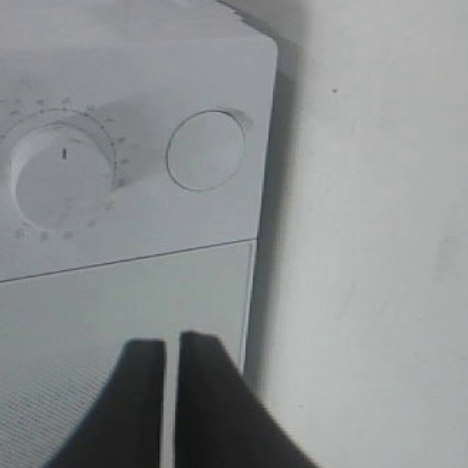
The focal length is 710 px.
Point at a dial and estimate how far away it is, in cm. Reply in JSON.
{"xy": [61, 181], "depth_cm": 25.8}
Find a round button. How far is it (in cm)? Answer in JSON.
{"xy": [207, 144], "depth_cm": 29.2}
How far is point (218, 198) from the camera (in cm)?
30.6
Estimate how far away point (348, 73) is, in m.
0.27
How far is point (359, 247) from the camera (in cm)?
27.9
